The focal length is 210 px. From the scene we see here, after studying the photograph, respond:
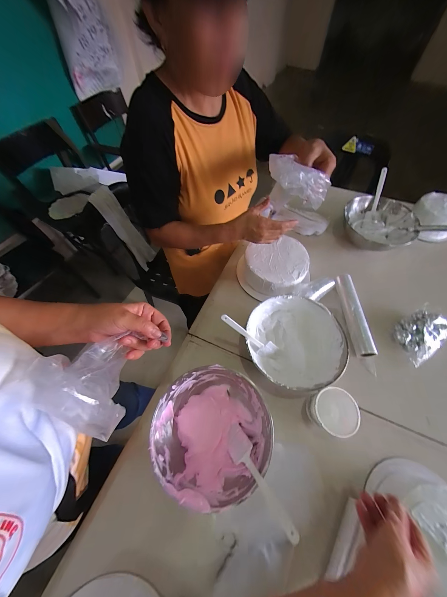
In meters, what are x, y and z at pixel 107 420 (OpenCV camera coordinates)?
(-0.138, 0.145, 0.249)

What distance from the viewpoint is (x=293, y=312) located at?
1.920ft

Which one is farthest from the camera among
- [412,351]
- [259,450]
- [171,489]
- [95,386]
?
[412,351]

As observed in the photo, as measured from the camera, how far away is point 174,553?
1.315 ft

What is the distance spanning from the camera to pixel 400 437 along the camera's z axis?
479 mm

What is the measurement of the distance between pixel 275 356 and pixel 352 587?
36.1cm

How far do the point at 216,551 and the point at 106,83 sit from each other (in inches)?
116.48

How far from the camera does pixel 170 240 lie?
0.551 metres

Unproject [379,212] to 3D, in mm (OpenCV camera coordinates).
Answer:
(570, -315, 763)

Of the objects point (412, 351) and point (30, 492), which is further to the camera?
point (412, 351)

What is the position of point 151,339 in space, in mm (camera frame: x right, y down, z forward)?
(-104, 58, 301)

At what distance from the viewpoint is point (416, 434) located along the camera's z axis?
48.0 centimetres

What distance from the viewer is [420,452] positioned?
1.522 feet

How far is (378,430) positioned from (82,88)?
2.879 m

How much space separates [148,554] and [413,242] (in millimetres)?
1160

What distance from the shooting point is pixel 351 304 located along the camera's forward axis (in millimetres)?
604

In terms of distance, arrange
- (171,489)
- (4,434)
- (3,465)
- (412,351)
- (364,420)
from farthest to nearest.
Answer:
(412,351) → (364,420) → (171,489) → (4,434) → (3,465)

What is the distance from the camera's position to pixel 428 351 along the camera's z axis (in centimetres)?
53.5

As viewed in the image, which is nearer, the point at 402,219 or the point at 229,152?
the point at 229,152

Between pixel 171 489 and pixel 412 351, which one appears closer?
pixel 171 489

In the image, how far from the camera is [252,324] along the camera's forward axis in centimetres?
55.0

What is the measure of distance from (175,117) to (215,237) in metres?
0.286

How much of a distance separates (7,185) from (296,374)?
1991 mm
